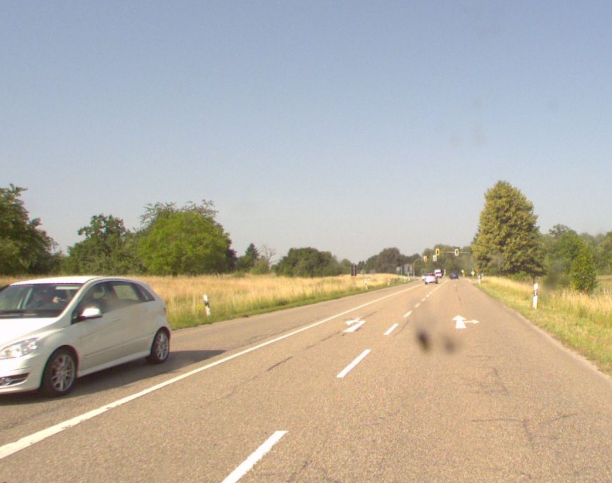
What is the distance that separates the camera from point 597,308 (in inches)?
697

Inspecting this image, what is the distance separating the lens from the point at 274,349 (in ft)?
40.0

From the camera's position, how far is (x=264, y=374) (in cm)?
910

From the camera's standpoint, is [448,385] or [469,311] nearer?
[448,385]

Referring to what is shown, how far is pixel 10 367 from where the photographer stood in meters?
8.85

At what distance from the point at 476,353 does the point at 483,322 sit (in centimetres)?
662

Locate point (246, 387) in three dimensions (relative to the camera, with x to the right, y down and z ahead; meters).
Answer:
(-0.74, 1.99, 8.18)

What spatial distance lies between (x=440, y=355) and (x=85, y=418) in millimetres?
5760

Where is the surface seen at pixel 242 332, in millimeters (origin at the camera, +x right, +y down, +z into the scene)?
(-1595, 2546, 16677)

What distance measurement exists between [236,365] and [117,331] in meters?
1.90

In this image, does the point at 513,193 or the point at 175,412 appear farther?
the point at 513,193

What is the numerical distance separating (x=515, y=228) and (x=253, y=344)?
6633cm

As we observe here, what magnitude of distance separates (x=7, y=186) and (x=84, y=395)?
4958 centimetres

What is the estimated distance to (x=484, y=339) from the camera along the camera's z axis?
39.1 feet

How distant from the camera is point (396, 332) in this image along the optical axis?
1457 centimetres

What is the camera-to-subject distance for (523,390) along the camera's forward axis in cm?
673

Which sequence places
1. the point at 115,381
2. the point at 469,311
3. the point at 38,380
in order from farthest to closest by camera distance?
the point at 469,311 → the point at 115,381 → the point at 38,380

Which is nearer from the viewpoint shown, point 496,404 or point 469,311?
point 496,404

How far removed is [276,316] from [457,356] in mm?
14477

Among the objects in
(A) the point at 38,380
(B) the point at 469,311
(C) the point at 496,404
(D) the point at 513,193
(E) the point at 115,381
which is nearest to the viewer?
(C) the point at 496,404

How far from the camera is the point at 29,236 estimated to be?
184ft

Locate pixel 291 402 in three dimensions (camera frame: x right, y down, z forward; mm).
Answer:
(-112, 1891, 6898)

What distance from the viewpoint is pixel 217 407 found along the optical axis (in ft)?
22.8
